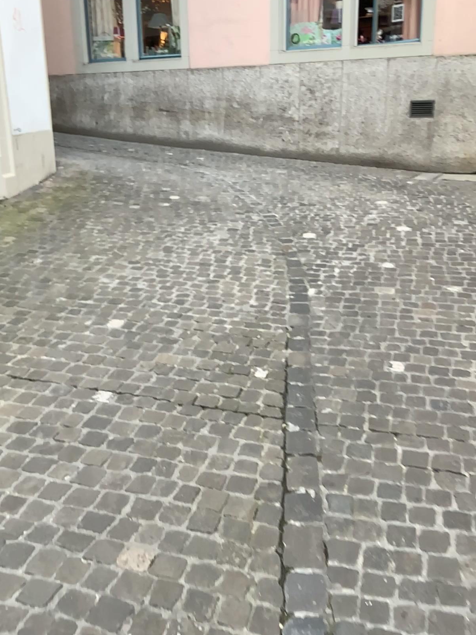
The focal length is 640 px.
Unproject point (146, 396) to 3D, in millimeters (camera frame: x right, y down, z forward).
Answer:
(-407, 349, 2837)

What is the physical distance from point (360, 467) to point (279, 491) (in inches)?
12.8

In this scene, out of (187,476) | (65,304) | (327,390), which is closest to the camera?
(187,476)

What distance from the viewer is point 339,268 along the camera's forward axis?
14.2ft

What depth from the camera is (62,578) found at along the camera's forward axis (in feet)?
6.13

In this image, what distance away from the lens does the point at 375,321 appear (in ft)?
11.7

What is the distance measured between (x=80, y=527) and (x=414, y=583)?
1.04m

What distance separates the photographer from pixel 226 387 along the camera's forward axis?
9.56ft

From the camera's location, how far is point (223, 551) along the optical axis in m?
1.99

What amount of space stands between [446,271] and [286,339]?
4.86 feet

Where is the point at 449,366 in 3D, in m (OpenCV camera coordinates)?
(1.01, 0.23, 3.04)

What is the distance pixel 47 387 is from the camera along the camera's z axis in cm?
290

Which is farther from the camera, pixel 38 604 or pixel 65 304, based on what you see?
pixel 65 304

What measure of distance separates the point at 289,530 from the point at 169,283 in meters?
2.32

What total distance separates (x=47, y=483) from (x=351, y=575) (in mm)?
1093

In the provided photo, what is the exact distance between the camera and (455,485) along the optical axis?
2.22 meters

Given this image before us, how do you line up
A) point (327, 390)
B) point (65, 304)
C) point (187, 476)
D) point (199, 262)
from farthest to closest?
point (199, 262), point (65, 304), point (327, 390), point (187, 476)

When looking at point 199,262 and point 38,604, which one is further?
point 199,262

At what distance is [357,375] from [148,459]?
3.61 ft

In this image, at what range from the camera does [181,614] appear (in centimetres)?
177

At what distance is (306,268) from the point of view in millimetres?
4351

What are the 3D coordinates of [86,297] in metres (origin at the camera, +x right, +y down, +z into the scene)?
(-0.92, -0.12, 3.90)
